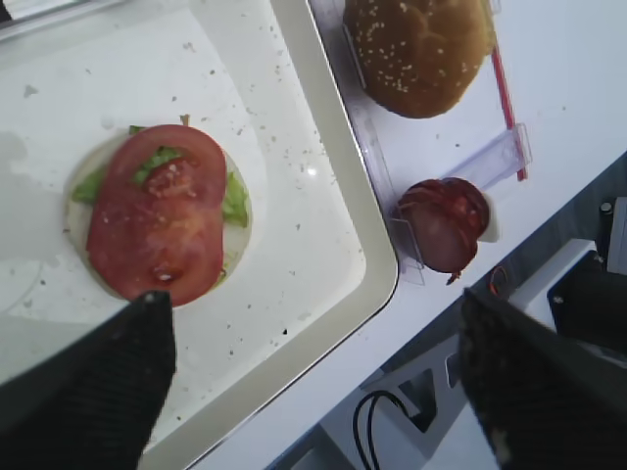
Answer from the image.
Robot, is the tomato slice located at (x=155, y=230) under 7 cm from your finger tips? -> no
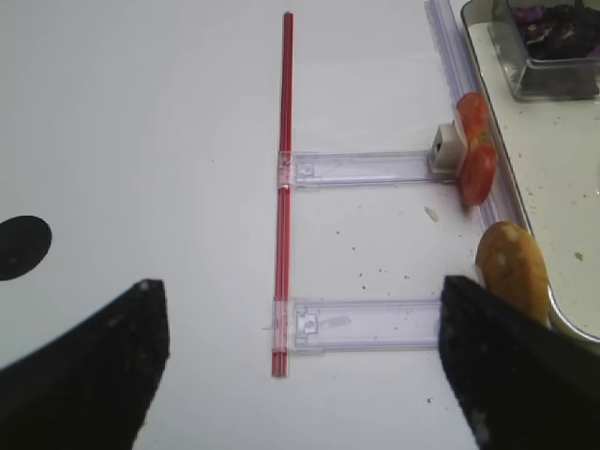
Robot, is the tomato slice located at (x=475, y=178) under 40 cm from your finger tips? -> yes
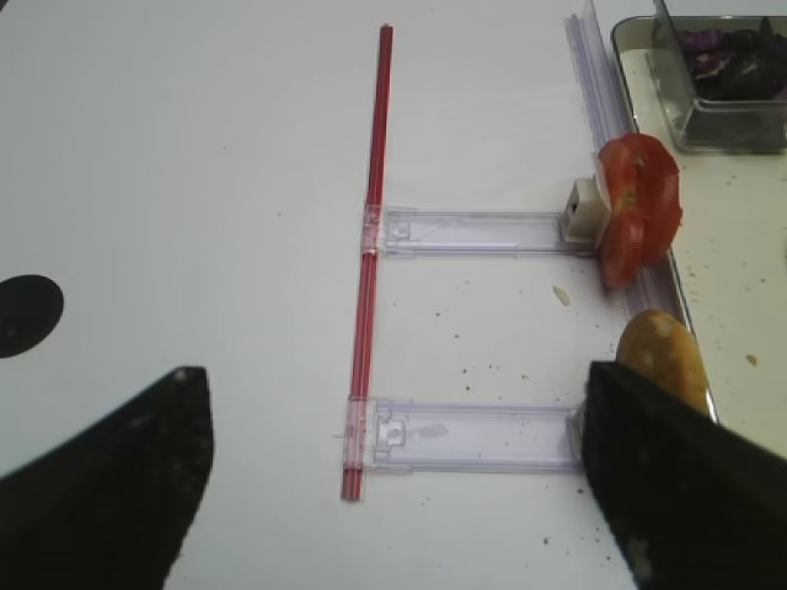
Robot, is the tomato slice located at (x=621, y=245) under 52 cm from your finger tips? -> yes
